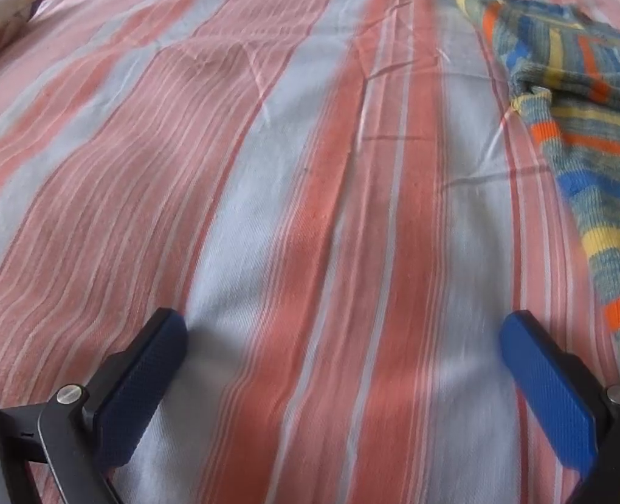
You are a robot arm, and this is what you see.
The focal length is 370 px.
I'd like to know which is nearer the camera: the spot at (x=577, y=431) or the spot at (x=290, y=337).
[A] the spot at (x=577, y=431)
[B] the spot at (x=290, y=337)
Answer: A
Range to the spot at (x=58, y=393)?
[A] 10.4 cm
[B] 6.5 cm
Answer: B
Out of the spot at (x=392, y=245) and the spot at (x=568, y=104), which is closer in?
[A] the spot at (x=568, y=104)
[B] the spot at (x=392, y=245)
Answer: B
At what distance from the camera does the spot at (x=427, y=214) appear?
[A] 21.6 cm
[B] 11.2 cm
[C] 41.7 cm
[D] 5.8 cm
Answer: B
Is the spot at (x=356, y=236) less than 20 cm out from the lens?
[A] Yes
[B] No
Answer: A
